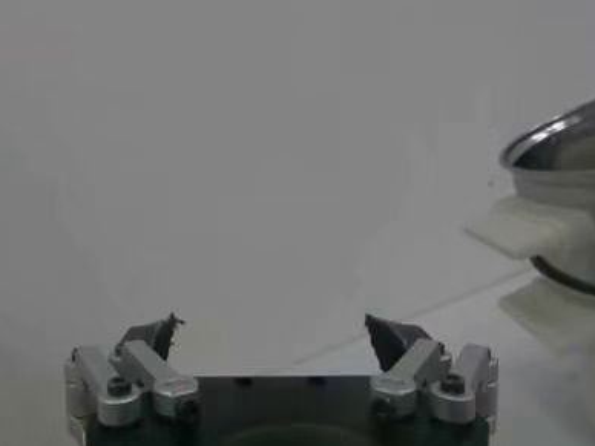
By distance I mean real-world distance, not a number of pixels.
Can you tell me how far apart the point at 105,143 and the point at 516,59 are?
518mm

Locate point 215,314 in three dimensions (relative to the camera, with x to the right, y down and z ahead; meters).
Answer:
(-0.110, 0.121, 0.661)

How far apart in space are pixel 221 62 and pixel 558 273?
434 millimetres

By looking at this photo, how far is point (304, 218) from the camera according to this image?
65.1 cm

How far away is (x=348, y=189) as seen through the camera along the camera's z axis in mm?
651

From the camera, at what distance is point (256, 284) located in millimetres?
660

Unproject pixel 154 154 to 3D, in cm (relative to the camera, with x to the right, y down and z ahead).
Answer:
(-17.8, -8.5, 60.7)

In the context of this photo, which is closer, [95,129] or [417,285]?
[95,129]

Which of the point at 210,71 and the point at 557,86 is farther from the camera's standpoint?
the point at 557,86

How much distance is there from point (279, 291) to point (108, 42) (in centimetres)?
37.7

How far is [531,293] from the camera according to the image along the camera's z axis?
0.353 meters

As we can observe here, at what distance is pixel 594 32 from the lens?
0.653m

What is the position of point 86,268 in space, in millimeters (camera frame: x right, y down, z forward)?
(-271, 59, 624)

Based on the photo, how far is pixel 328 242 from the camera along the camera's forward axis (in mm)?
662

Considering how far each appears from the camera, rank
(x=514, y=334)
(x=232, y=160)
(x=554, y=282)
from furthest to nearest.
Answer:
(x=232, y=160) → (x=514, y=334) → (x=554, y=282)

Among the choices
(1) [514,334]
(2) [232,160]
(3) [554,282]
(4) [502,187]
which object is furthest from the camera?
(4) [502,187]

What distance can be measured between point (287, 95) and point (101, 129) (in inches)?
9.09

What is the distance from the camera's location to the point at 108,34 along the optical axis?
0.572 meters

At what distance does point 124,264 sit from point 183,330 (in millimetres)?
117

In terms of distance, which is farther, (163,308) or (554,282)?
(163,308)

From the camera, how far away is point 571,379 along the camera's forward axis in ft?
1.559

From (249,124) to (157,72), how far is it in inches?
5.01

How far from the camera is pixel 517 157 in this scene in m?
0.386
